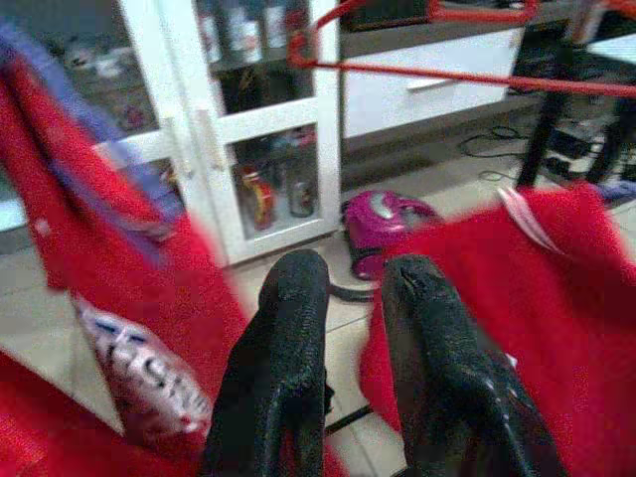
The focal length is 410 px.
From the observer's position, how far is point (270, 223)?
1.185 meters

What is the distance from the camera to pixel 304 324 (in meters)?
0.071

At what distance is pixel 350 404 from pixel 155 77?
772 mm

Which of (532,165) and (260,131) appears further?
(260,131)

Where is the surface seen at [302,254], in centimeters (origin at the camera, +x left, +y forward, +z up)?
(0.5, 9.8, -0.4)

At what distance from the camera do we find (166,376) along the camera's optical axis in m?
0.333

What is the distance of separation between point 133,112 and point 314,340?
0.910 meters

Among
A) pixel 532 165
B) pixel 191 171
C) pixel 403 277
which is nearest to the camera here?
pixel 403 277

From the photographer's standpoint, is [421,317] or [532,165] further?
[532,165]

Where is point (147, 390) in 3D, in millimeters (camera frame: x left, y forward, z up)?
(142, 332, -123)

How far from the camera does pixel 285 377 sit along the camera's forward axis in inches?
2.44

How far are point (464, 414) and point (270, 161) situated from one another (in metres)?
1.035

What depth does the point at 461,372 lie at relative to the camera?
6.0 centimetres

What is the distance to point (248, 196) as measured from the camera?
3.641 feet

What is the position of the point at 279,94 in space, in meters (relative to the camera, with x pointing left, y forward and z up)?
(0.098, 0.947, 0.335)

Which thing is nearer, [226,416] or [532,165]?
[226,416]

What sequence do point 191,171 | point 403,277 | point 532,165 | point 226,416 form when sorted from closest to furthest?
point 226,416 < point 403,277 < point 532,165 < point 191,171

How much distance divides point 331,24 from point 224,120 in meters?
0.306

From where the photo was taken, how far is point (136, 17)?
28.00 inches

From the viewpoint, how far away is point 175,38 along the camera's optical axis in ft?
2.465

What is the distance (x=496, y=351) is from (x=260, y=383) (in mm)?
38

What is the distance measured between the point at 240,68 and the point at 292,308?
918 mm

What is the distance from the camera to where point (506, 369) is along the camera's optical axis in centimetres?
6.3
